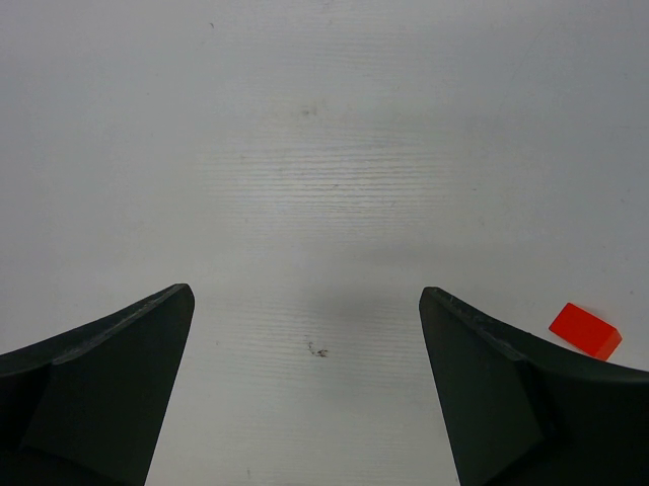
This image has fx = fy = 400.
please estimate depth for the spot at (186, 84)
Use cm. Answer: 30.8
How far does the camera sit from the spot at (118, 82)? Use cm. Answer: 31.3
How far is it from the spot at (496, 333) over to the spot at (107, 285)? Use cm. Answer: 31.5
